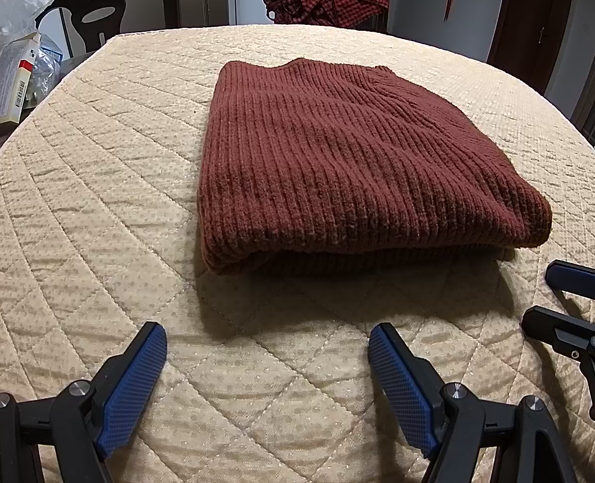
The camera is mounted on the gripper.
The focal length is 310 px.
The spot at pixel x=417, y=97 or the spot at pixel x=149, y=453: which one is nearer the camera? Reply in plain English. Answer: The spot at pixel x=149, y=453.
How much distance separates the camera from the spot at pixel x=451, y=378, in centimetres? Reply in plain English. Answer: The depth is 10.9cm.
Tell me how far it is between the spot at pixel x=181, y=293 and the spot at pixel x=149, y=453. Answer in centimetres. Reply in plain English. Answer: Around 6.9cm.
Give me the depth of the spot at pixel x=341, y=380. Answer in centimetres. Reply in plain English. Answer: Looks like 10.8cm.
